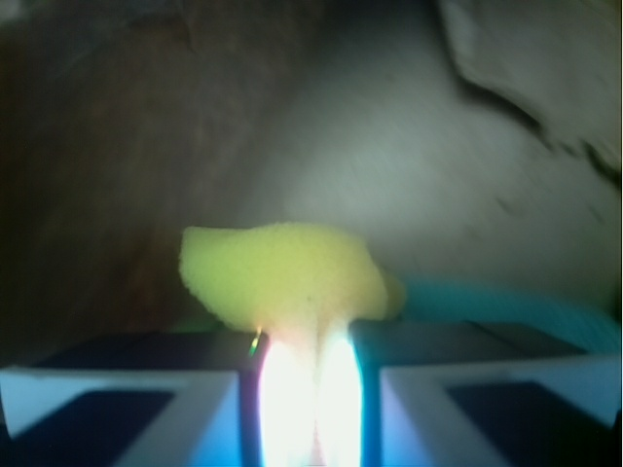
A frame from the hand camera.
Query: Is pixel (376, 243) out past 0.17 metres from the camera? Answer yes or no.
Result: no
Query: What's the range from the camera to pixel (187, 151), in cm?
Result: 11.3 centimetres
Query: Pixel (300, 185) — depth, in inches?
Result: 4.4 inches
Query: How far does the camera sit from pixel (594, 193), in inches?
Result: 3.8 inches
